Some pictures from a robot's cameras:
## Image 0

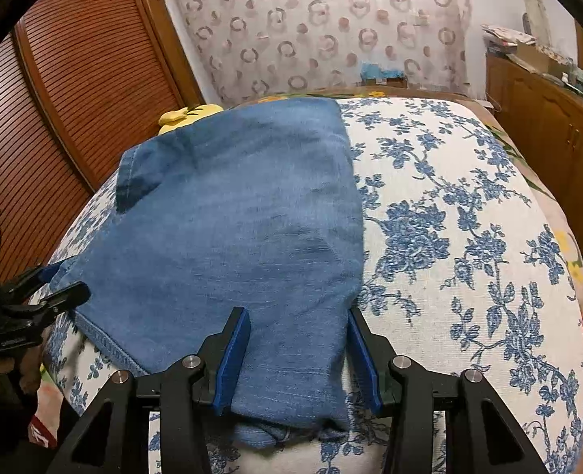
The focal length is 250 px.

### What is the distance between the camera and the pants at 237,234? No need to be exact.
176 mm

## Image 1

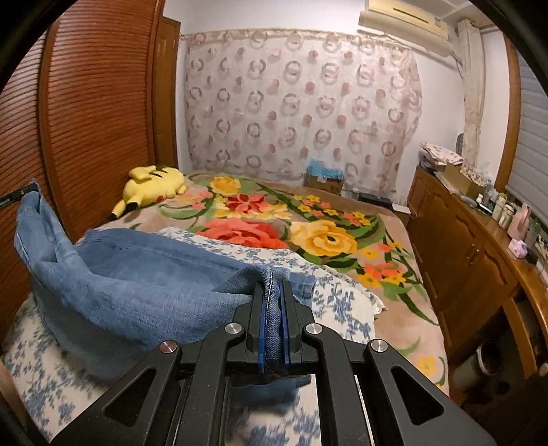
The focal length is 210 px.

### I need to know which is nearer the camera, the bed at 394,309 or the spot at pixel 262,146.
the bed at 394,309

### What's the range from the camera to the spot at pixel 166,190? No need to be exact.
962 mm

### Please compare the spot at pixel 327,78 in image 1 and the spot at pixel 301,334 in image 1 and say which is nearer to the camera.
the spot at pixel 301,334 in image 1

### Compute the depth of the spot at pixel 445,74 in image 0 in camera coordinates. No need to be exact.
1299 mm

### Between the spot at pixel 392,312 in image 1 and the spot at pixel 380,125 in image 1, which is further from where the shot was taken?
the spot at pixel 380,125 in image 1

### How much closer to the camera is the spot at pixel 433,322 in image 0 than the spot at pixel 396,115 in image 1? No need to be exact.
1262 mm

